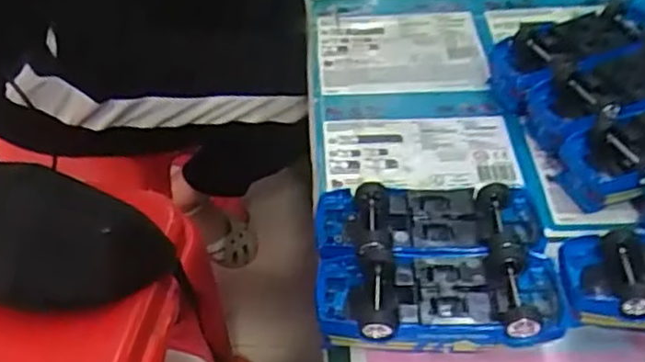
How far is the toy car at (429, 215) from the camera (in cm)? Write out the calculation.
Edges: (315, 221), (538, 216)
Actual size ~ 13.8 cm
Apparent size = sqrt((538 - 315)**2 + (221 - 216)**2) = 223 px
Focal length ~ 680 px
Distance = focal length * actual size / apparent size = 680 * 13.8 / 223 = 42.1 cm
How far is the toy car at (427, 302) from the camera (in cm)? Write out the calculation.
Edges: (316, 302), (568, 303)
Actual size ~ 14.4 cm
Apparent size = sqrt((568 - 316)**2 + (303 - 302)**2) = 252 px
Distance = focal length * actual size / apparent size = 680 * 14.4 / 252 = 38.9 cm
